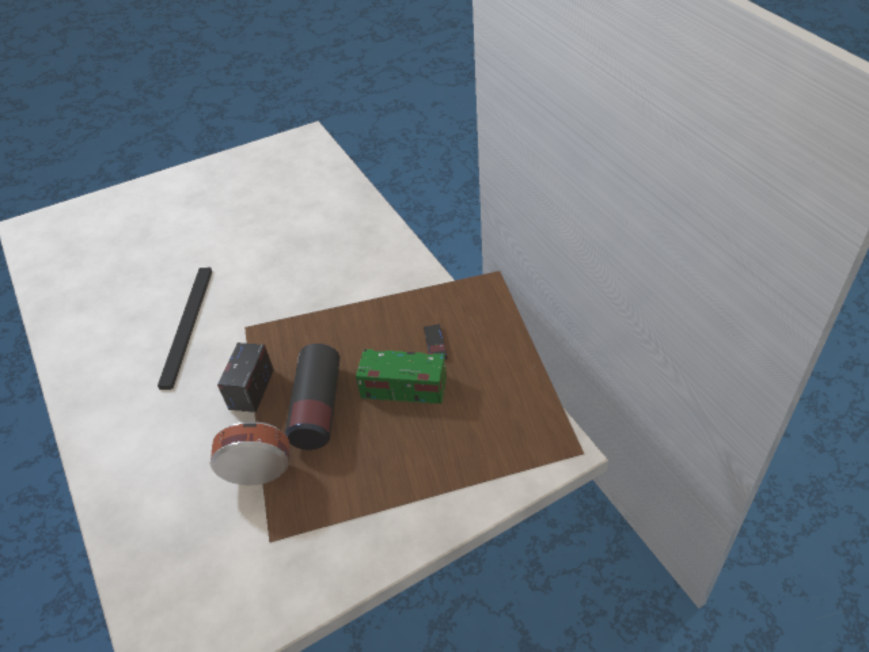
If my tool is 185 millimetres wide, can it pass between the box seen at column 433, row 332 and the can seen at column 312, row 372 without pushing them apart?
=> no
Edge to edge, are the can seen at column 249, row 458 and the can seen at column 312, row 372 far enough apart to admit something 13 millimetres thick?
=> no
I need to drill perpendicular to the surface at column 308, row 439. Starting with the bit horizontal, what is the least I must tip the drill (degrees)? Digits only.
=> 0
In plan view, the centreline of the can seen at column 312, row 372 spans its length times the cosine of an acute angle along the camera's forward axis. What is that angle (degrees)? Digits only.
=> 5
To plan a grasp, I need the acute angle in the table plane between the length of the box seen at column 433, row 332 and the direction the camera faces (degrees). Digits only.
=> 5
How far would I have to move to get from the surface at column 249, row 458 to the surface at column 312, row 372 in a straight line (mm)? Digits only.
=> 137
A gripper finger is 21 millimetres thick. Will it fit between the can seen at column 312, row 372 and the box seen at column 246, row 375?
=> yes
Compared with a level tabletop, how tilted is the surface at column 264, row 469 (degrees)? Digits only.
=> 90
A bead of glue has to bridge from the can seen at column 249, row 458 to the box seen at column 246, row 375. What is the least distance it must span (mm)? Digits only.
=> 75
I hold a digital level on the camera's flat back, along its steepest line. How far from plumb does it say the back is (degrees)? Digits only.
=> 47
